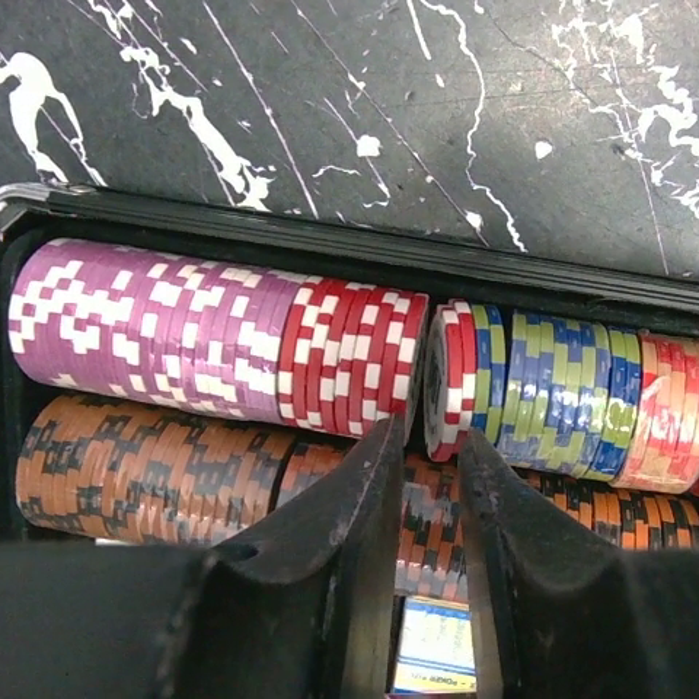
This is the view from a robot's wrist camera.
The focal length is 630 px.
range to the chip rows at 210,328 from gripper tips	6 cm.
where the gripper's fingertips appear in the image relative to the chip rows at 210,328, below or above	Below.
